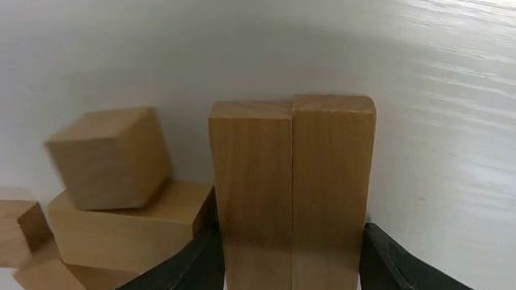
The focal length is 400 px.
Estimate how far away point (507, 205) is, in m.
0.14
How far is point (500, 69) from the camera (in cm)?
11.8
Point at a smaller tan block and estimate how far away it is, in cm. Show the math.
Position in the image: (7, 230)
Edges: (9, 200), (9, 267)
Apparent span = 267 - 200 = 67 px
Physical span: about 2.7 cm
Distance from the camera = focal length * physical span / apparent span = 400 * 2.7 / 67 = 16.1 cm
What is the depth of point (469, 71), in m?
0.12
